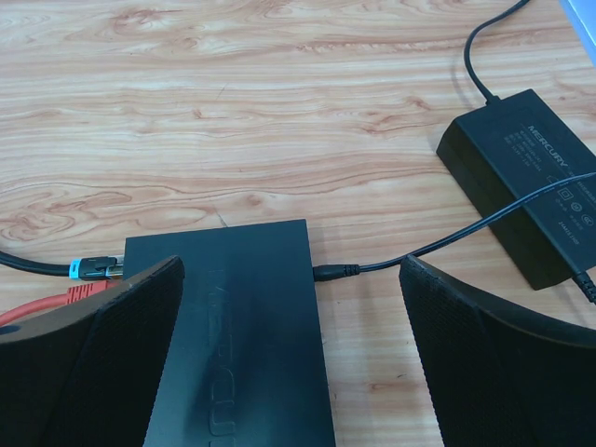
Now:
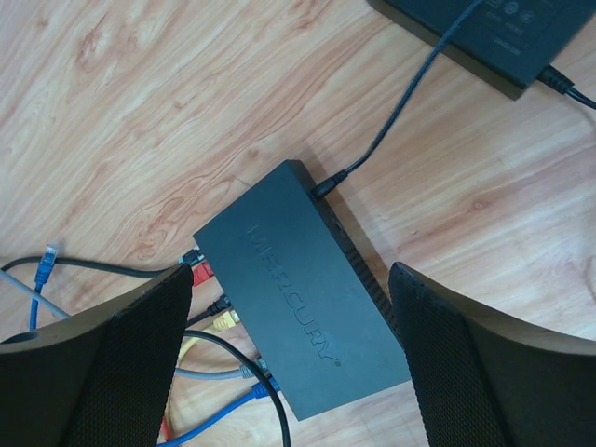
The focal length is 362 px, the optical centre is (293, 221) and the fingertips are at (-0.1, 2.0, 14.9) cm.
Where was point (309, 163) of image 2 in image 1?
[314, 243]
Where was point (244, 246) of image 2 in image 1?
[194, 286]
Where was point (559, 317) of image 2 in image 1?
out of view
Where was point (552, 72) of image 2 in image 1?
[586, 278]
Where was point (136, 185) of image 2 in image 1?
[79, 154]
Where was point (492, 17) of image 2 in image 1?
[559, 204]
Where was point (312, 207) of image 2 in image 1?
[312, 283]
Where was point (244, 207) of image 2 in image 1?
[216, 242]
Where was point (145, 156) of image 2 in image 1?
[118, 134]
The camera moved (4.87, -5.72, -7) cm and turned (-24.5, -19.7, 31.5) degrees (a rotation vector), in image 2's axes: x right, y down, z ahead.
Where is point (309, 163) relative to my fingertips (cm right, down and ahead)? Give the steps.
Same point in image 1: (314, 243)
Lens distortion: small
With the camera's turn undone = (314, 243) rotated by (24.5, 19.7, -31.5) degrees = (412, 28)
Shift in y = 28 − 163 = -135 px
Pixels from centre = 28 − 221 = -193 px
Depth = (focal length × move down − pixels from centre × move ahead) ÷ shift = (362 × (-5.72) − (-193) × (-7)) ÷ (-135) = (-2070.64 − 1351) ÷ (-135) = -3421.64 ÷ (-135) = 25.3 cm
Right of the camera = (x − centre x) × depth ÷ focal length = (309 − 293) × 25.3 ÷ 362 = 1.1 cm
Down from the camera = (y − centre y) × depth ÷ focal length = (163 − 221) × 25.3 ÷ 362 = -4.1 cm
Offset = (right, down, depth) − fingertips = (1.1, -4.1, 25.3) − (-0.1, 2.0, 14.9) = (1.2, -6.1, 10.4) cm
Between the fingers? no
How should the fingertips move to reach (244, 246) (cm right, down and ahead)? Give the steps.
Same point in image 1: (194, 286)
Lens distortion: small
With the camera's turn undone = (194, 286) rotated by (24.5, 19.7, -31.5) degrees = (322, 143)
Shift in y = 143 − 246 = -103 px
Pixels from centre = 143 − 221 = -78 px
Depth = (focal length × move down − pixels from centre × move ahead) ÷ shift = (362 × (-5.72) − (-78) × (-7)) ÷ (-103) = (-2070.64 − 546) ÷ (-103) = -2616.64 ÷ (-103) = 25.4 cm
Right of the camera = (x − centre x) × depth ÷ focal length = (244 − 293) × 25.4 ÷ 362 = -3.4 cm
Down from the camera = (y − centre y) × depth ÷ focal length = (246 − 221) × 25.4 ÷ 362 = 1.8 cm
Offset = (right, down, depth) − fingertips = (-3.4, 1.8, 25.4) − (-0.1, 2.0, 14.9) = (-3.3, -0.2, 10.5) cm
Between the fingers? no
